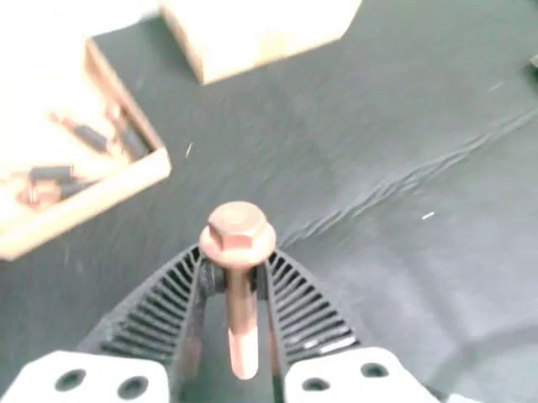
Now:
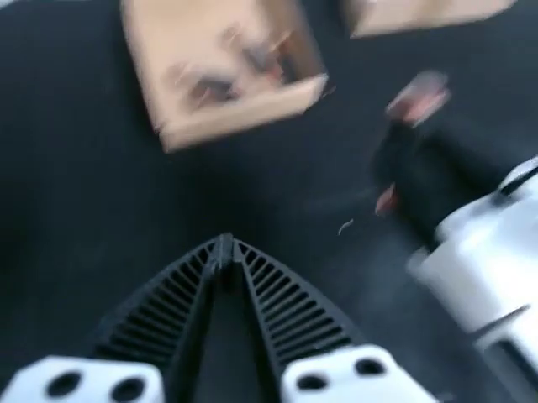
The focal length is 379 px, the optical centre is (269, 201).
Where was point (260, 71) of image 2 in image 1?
[102, 148]
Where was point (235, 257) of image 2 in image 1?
on the gripper
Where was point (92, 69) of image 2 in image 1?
out of view
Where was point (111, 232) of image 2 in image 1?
out of view
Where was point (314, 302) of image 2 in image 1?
on the gripper
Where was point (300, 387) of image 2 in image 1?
on the gripper
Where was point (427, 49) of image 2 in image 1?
[284, 83]
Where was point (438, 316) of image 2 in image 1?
hidden
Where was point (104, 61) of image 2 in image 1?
out of view
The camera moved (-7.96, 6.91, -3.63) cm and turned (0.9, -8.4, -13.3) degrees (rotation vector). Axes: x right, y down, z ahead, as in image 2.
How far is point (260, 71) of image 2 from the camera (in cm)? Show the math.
Same point in image 1: (102, 148)
Lens distortion: small
With the camera's turn undone = (102, 148) rotated by (-0.9, 8.4, 13.3) degrees = (179, 128)
Disparity in x = 179 - 260 = -81 px
Pixels from centre = 179 - 269 = -90 px
Depth = (focal length * move right - pixels from centre * move ahead) / disparity = (379 * (-7.96) - (-90) * (-3.63)) / (-81) = (-3016.84 - 326.7) / (-81) = -3343.54 / (-81) = 41.3 cm
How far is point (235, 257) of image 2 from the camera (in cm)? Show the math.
Same point in image 1: it moves with the camera, so can't triangulate
Depth by eye ~ 11.5 cm
